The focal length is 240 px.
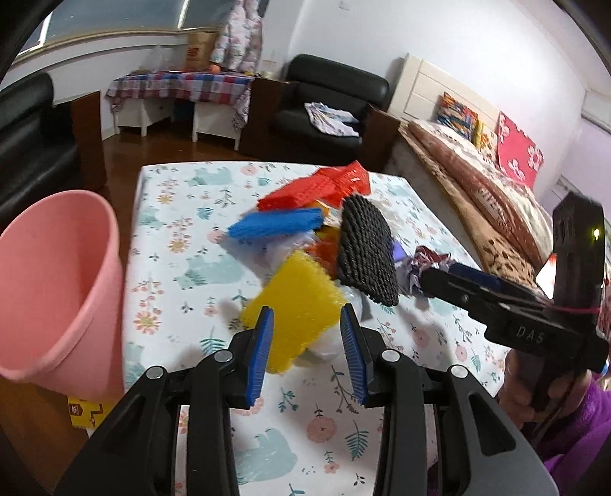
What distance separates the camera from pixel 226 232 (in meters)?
0.24

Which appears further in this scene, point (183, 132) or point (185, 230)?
point (183, 132)

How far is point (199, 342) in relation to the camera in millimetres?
157

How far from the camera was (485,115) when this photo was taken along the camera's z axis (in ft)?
4.39

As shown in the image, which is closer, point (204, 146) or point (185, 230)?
point (185, 230)

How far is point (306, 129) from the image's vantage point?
3.985 ft

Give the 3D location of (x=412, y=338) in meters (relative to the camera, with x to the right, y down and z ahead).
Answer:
(0.107, 0.088, 0.209)

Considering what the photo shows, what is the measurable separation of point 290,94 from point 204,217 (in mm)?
1422

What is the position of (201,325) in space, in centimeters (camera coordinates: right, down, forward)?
(-8.4, 5.9, 16.7)

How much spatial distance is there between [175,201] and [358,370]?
273 millimetres

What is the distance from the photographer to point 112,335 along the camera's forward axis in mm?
140

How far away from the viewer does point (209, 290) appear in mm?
192

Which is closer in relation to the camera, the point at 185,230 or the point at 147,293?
the point at 147,293

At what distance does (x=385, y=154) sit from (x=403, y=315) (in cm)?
128.2

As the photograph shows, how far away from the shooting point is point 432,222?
0.40m

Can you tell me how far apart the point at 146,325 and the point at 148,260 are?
0.07 m

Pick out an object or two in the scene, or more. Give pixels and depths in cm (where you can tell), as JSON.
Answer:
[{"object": "pink bin", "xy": [57, 286]}, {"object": "bed", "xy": [496, 198], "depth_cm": 49.6}, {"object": "yellow net", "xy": [298, 301]}, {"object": "blue net", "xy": [275, 223]}, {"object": "yellow box", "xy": [84, 411]}]

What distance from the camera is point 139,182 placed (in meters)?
0.26
